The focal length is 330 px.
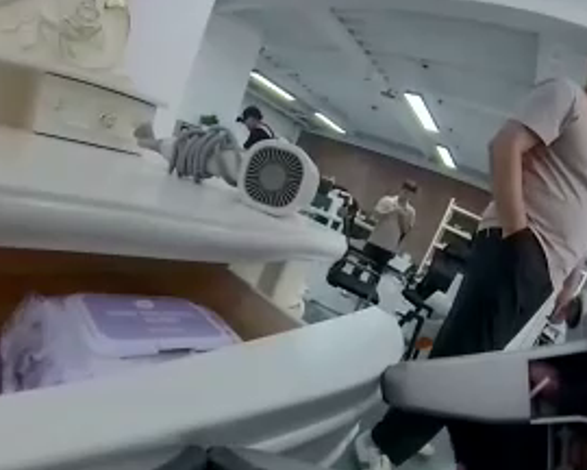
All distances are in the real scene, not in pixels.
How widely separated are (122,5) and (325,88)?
4685 mm

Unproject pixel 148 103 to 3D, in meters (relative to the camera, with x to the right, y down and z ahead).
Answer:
(-0.192, -0.190, 0.416)

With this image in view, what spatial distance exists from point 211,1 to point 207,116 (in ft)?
11.826

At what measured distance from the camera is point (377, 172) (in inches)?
205.27

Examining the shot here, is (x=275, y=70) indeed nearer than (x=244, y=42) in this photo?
No

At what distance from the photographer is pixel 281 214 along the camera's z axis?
315mm

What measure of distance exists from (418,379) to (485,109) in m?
4.444

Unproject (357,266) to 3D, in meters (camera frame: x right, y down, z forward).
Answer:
(0.599, 0.285, 3.108)

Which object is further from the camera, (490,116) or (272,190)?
(490,116)

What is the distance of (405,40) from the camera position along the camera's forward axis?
3.164 m

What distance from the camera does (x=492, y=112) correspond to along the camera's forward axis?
12.100 feet

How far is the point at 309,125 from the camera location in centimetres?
506.6

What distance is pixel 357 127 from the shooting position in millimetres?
4954

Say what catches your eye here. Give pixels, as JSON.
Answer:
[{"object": "packet", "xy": [103, 334]}]

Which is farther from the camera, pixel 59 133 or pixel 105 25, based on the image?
pixel 105 25

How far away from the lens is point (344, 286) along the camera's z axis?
114.76 inches

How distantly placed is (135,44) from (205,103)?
3.695m

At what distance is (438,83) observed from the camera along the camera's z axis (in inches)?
148.23
